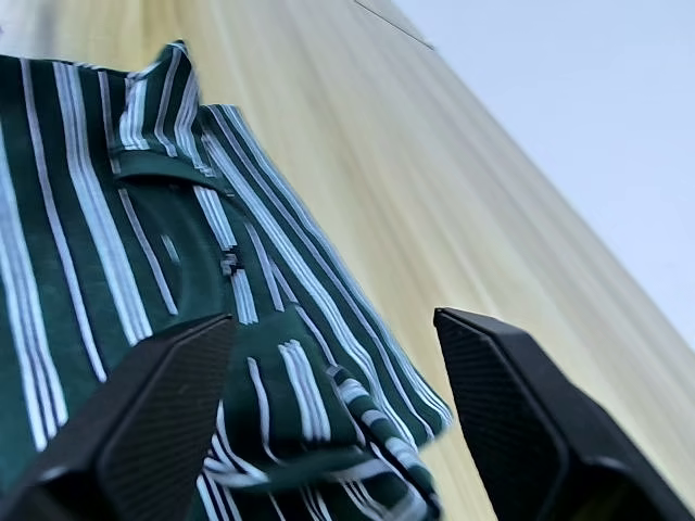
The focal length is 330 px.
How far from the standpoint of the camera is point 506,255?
1.282ft

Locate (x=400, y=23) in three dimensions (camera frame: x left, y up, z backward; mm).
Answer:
(-118, 561, -715)

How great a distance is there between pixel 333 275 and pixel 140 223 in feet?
0.39

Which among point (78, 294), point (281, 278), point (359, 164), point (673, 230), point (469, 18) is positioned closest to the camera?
point (78, 294)

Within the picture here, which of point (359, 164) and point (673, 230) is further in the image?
point (673, 230)

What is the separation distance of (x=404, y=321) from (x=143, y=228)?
17.5 centimetres

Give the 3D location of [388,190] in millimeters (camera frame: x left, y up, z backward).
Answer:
(-44, 94, -338)

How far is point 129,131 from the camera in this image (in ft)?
0.66

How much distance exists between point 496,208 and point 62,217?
1.493ft

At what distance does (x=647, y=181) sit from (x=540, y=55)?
0.28 meters

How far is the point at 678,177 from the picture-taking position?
1.536 ft

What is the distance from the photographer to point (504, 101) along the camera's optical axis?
0.64 metres

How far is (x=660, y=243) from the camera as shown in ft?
1.63

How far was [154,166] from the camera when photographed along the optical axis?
19.8cm

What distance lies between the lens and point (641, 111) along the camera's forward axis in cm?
48.7

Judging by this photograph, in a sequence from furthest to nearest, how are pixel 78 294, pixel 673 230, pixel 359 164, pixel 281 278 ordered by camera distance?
pixel 673 230 > pixel 359 164 > pixel 281 278 > pixel 78 294

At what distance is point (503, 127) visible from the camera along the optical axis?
2.145 ft

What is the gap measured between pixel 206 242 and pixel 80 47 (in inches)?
7.19

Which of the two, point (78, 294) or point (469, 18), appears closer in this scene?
point (78, 294)

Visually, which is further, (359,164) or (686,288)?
(686,288)

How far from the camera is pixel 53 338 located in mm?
138

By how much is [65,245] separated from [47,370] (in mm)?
59

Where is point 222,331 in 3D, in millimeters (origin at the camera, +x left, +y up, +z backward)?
(34, -14, -91)
